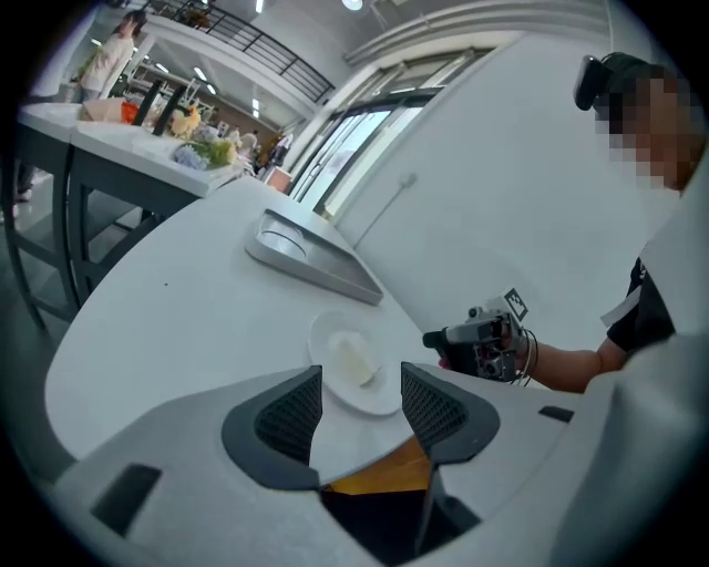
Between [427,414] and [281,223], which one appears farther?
[281,223]

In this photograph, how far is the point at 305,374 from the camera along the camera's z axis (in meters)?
0.074

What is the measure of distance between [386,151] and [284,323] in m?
1.376

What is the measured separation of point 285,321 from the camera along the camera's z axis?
7.48 inches

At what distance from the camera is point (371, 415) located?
155mm

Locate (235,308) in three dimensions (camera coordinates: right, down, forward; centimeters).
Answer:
(-13.0, 2.6, 15.4)

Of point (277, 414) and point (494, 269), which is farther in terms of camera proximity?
point (494, 269)

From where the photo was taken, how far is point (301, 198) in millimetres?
2776

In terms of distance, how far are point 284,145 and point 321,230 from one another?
464.6 cm

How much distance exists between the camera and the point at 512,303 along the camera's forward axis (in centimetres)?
22.3

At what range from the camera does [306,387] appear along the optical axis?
0.069 metres

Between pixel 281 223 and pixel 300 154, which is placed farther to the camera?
pixel 300 154

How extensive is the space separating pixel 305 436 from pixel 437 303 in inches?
26.65

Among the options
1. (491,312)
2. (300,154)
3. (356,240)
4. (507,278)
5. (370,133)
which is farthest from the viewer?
(300,154)

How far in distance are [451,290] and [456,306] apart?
0.067 m

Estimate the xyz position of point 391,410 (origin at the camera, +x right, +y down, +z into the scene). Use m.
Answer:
(0.040, 0.149, 0.168)

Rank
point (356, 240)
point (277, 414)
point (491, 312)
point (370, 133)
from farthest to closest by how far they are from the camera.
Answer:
point (370, 133) → point (356, 240) → point (491, 312) → point (277, 414)

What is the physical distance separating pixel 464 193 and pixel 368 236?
562mm

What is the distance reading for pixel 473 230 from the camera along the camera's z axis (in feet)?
1.989

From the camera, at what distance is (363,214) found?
1033 millimetres

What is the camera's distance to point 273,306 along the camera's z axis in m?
0.196

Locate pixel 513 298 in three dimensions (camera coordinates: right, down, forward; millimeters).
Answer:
(271, 25, 228)

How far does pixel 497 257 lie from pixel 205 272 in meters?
0.811
